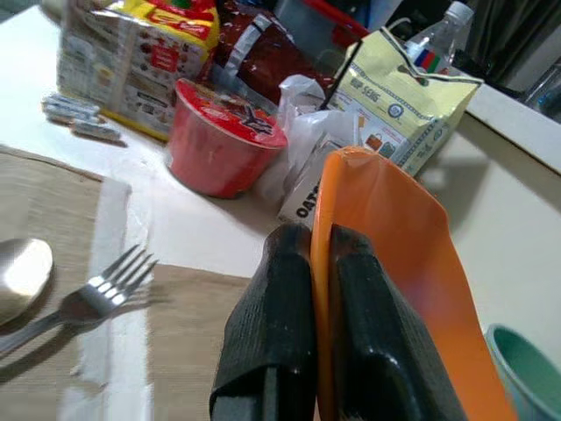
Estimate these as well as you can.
(1) What's the spatial distance between the fork at x=88, y=299 and the surface at x=25, y=360?
(1) 4.5 centimetres
(2) 6.5 centimetres
Solution: (1) 4.5 centimetres
(2) the surface at x=314, y=114 or the fork at x=88, y=299 nearer to camera
(1) the fork at x=88, y=299
(2) the surface at x=314, y=114
Solution: (1) the fork at x=88, y=299
(3) Give me the range from the camera to the surface at x=355, y=23.
(1) 16.7 centimetres
(2) 26.8 centimetres
(3) 69.5 centimetres
(4) 43.2 centimetres
Solution: (4) 43.2 centimetres
(4) Please determine whether the surface at x=103, y=72 is closer to the camera than the surface at x=111, y=217.
(1) Yes
(2) No
Solution: (2) No
